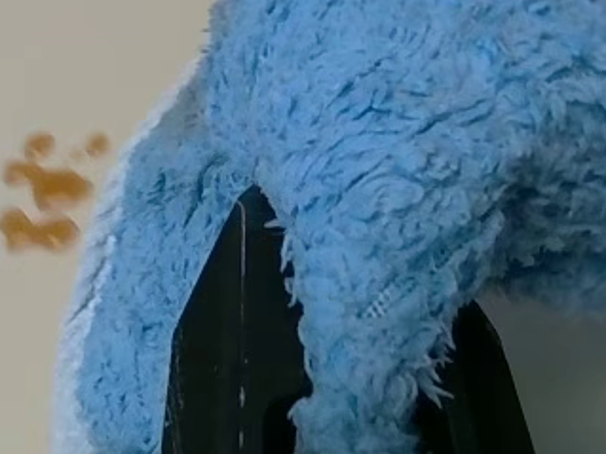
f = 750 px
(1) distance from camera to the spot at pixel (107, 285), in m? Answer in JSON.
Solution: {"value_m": 0.118}
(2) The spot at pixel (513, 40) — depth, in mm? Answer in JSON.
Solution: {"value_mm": 87}
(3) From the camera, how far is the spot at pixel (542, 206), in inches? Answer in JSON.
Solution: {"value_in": 3.9}
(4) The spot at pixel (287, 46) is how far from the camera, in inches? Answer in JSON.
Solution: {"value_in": 3.9}
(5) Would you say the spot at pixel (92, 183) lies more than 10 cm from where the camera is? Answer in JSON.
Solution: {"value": true}
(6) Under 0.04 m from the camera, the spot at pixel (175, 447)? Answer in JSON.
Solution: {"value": false}
